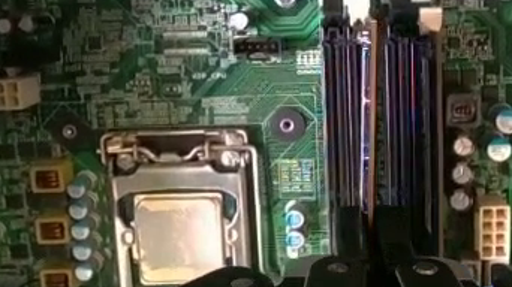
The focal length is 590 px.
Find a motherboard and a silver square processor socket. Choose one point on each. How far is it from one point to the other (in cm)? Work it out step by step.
Motherboard: at (65, 151), depth ≈ 20.3 cm
Silver square processor socket: at (178, 248), depth ≈ 20.2 cm
Difference across the image ≈ 5.2 cm
Depth difference = 20.3 - 20.2 = 0.1 cm
Total distance = √(difference across the image² + depth difference²) = √(5.2² + 0.1²) = 5.2 cm
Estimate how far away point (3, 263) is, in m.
0.21
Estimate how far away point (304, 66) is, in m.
0.20
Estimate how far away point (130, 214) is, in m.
0.20
